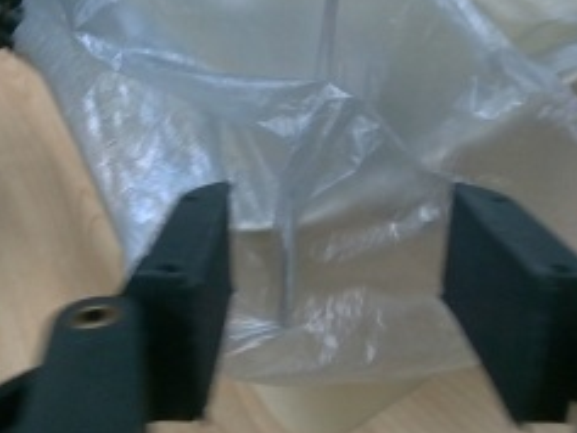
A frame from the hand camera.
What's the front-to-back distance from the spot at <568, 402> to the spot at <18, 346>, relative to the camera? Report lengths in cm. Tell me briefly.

19.6 centimeters farther.

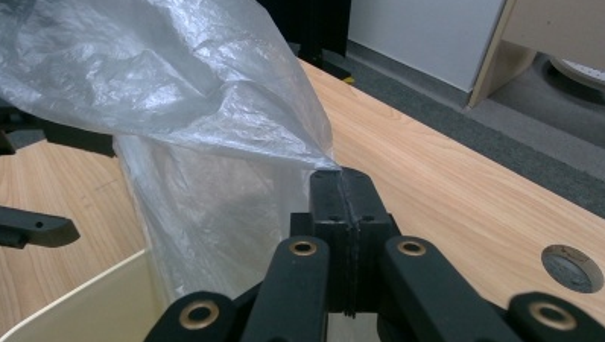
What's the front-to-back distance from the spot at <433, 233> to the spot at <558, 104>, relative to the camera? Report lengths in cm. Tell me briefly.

114.0 centimeters farther.

